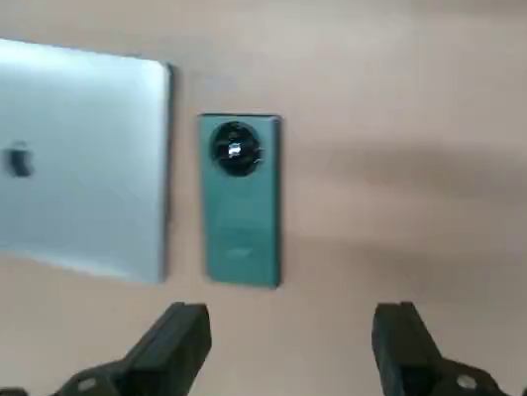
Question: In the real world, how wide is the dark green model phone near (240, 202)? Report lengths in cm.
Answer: 7.2 cm

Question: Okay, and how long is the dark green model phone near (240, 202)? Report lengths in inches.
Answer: 6.0 in

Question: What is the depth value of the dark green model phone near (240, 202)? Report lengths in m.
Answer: 0.332 m

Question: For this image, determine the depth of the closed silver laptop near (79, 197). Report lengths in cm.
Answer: 36.1 cm

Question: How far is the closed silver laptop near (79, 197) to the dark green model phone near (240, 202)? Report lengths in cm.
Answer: 16.2 cm

